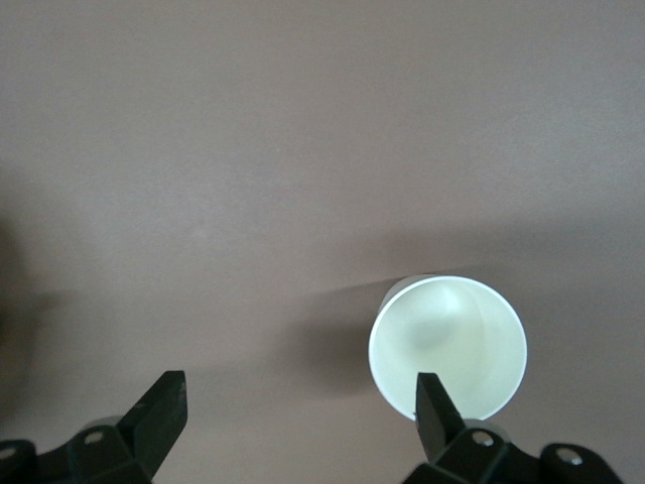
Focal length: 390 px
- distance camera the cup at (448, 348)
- Around 11 inches
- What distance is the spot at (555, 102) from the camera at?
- Around 10 inches
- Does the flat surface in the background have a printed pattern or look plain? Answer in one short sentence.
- The surface looks plain, with only soft shadows on it.
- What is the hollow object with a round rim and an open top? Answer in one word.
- Cup
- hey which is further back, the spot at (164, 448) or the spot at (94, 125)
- The spot at (94, 125)
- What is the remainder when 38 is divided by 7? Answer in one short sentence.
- The remainder is 3.
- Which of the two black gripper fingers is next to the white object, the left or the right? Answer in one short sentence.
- The right gripper finger is next to the white object.
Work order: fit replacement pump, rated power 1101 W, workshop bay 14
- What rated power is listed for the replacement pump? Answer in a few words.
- 1101 W
